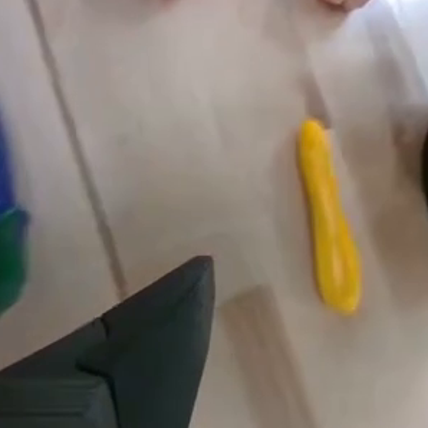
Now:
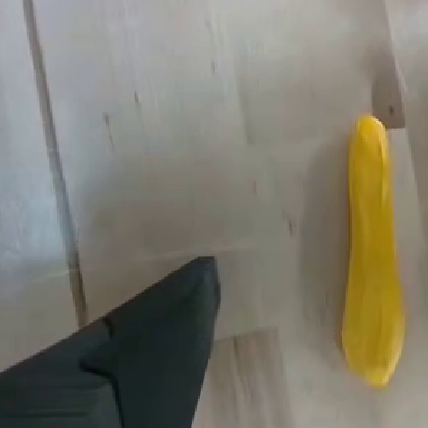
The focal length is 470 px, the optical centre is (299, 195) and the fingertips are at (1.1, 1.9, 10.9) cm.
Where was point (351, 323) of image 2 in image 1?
[324, 270]
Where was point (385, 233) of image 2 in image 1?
[335, 199]
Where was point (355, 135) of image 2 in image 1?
[301, 135]
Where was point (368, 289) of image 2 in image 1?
[332, 243]
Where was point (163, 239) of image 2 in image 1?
[176, 226]
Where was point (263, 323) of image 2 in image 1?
[258, 281]
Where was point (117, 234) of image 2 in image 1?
[141, 227]
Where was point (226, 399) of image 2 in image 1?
[239, 344]
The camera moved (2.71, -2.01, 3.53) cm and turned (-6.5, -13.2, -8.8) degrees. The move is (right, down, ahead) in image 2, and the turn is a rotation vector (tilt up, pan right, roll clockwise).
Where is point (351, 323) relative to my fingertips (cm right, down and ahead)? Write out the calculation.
Match in image 1: (324, 270)
Lens distortion: small
Corrected for the turn = (324, 270) rotated by (6.5, 13.2, 8.8) degrees = (426, 229)
Shift in y = 229 - 323 = -94 px
Pixels from centre = 229 - 195 = 34 px
Depth = (focal length * move down - pixels from centre * move ahead) / shift = (470 * (-2.01) - 34 * 3.53) / (-94) = (-944.7 - 120.02) / (-94) = -1064.72 / (-94) = 11.3 cm
Right of the camera = (x - centre x) * depth / focal length = (351 - 299) * 11.3 / 470 = 1.3 cm
Down from the camera = (y - centre y) * depth / focal length = (323 - 195) * 11.3 / 470 = 3.1 cm
Offset = (right, down, depth) - fingertips = (1.3, 3.1, 11.3) - (1.1, 1.9, 10.9) = (0.2, 1.2, 0.4) cm
Would closing now pinch that exact spot? maybe
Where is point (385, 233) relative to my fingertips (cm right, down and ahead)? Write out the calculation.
Match in image 1: (335, 199)
Lens distortion: small
Corrected for the turn = (335, 199) rotated by (6.5, 13.2, 8.8) degrees = (451, 159)
Shift in y = 159 - 233 = -74 px
Pixels from centre = 159 - 195 = -36 px
Depth = (focal length * move down - pixels from centre * move ahead) / shift = (470 * (-2.01) - (-36) * 3.53) / (-74) = (-944.7 - (-127.08)) / (-74) = -817.62 / (-74) = 11.0 cm
Right of the camera = (x - centre x) * depth / focal length = (385 - 299) * 11.0 / 470 = 2.0 cm
Down from the camera = (y - centre y) * depth / focal length = (233 - 195) * 11.0 / 470 = 0.9 cm
Offset = (right, down, depth) - fingertips = (2.0, 0.9, 11.0) - (1.1, 1.9, 10.9) = (0.9, -1.0, 0.1) cm
Would closing now pinch that exact spot? maybe
